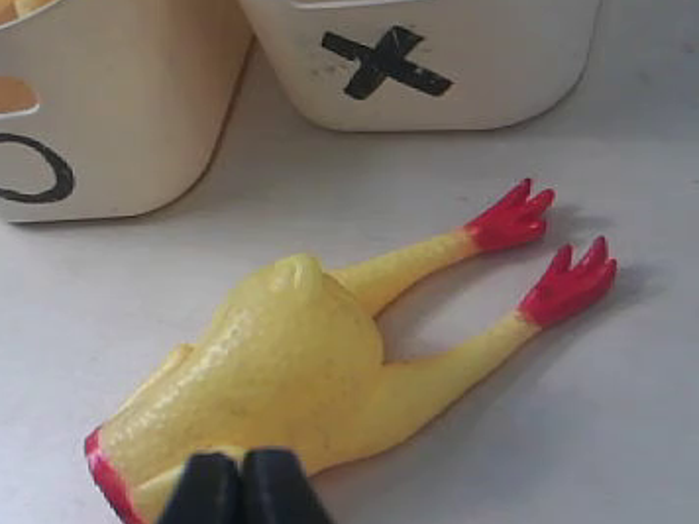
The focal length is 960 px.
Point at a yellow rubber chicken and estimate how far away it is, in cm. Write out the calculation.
Pixel: (285, 371)
Edges: (319, 263), (381, 450)
Span in the image = sqrt((381 - 319)^2 + (450 - 263)^2) = 197 px
Actual span ≈ 7.6 cm
Depth = focal length * actual span / span in the image = 960 * 7.6 / 197 = 37.0 cm
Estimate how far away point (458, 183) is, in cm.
46.3
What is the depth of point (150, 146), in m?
0.492
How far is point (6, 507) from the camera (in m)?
0.441
